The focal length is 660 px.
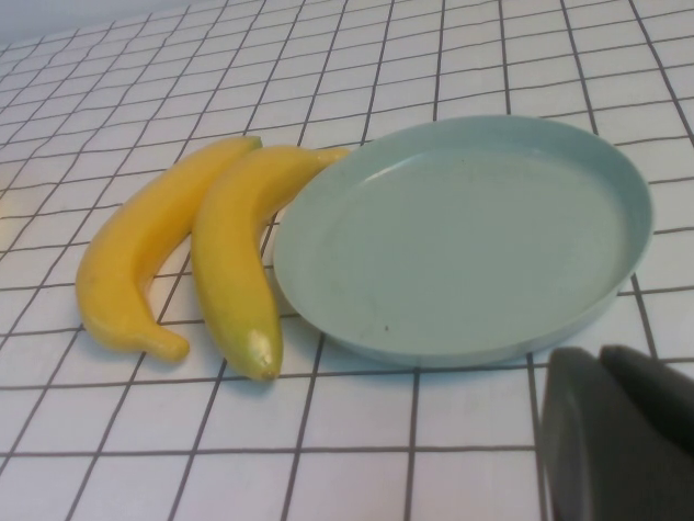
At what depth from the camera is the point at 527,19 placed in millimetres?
514

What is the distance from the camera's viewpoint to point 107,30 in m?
0.754

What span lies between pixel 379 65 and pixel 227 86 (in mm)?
134

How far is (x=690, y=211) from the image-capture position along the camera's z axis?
1.032 feet

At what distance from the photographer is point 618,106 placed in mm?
398

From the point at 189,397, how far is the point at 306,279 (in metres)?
0.079

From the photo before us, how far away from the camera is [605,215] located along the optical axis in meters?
0.314

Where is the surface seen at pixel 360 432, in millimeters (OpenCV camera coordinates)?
(5, 69, 264)

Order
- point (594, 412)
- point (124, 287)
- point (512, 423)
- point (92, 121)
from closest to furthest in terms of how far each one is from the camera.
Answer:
point (594, 412)
point (512, 423)
point (124, 287)
point (92, 121)

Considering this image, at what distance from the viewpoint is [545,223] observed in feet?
1.060

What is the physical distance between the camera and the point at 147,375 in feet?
1.030

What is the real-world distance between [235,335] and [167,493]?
2.68 inches

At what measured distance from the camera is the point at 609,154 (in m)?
0.329

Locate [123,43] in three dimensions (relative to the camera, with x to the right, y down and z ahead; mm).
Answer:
(-235, -228, 710)

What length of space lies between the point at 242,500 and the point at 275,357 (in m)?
0.058

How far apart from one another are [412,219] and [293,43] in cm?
31.2

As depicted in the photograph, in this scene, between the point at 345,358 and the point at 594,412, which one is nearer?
the point at 594,412

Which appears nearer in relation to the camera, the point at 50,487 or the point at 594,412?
the point at 594,412

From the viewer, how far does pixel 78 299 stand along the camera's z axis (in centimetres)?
33.0

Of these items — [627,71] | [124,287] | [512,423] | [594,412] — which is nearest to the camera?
[594,412]

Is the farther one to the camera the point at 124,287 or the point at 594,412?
the point at 124,287

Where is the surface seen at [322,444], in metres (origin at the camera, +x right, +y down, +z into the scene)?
(-0.010, 0.074, 0.264)

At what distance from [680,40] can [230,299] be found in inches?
13.44
